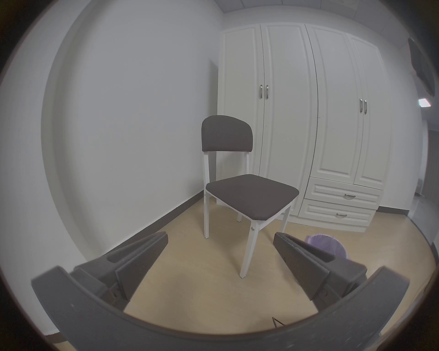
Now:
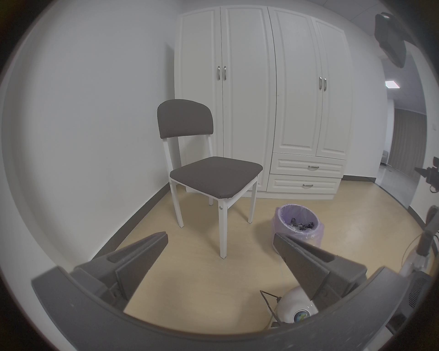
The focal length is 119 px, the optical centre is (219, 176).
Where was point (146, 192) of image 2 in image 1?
[179, 198]
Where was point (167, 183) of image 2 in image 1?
[199, 193]
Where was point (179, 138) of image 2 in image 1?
[217, 153]
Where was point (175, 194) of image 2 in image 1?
[207, 206]
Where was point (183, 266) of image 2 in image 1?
[200, 277]
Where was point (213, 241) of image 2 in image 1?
[235, 259]
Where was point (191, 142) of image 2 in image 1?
[229, 157]
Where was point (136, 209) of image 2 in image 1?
[166, 212]
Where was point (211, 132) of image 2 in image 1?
[250, 150]
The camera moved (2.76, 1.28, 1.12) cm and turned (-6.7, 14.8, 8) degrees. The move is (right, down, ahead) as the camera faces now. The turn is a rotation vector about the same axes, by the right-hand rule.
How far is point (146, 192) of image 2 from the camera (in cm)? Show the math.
In image 1: (179, 198)
Lens distortion: too large to triangulate
Depth by eye ≈ 90.9 cm
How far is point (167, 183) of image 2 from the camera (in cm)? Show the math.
In image 1: (199, 193)
Lens distortion: small
Without the rotation = (199, 193) rotated by (6.7, -14.8, -8) degrees = (168, 185)
Shift in y = 185 − 183 = 2 px, too small to triangulate
Depth by eye ≈ 121.6 cm
